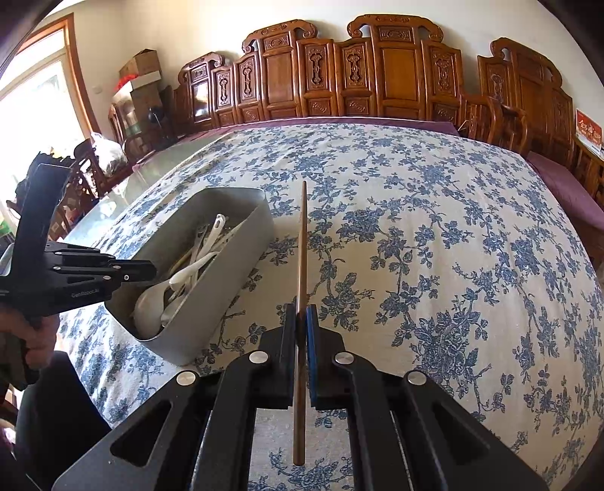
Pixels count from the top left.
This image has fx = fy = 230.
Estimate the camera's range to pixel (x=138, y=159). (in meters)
1.366
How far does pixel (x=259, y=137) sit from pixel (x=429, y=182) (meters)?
0.485
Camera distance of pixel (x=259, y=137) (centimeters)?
60.4
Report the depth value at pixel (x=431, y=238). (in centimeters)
23.7
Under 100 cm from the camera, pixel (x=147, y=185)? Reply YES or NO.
YES.
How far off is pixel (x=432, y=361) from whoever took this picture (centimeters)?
14.8
